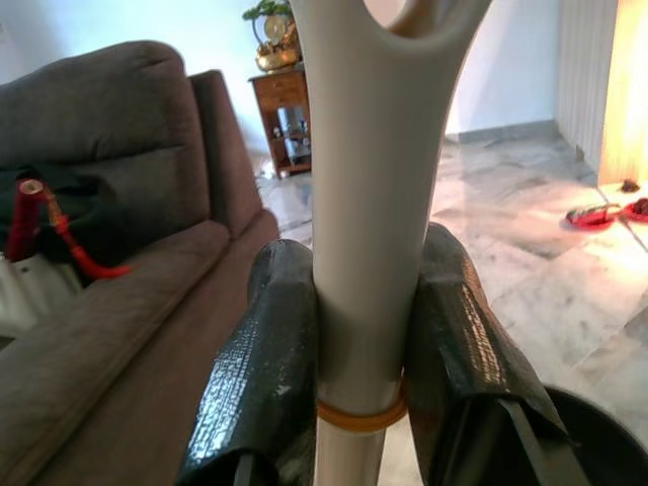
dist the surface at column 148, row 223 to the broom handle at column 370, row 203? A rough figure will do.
36 inches
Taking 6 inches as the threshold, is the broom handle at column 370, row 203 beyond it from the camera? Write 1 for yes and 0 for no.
0
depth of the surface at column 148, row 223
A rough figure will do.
35 inches
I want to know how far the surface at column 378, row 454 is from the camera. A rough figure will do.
4 inches
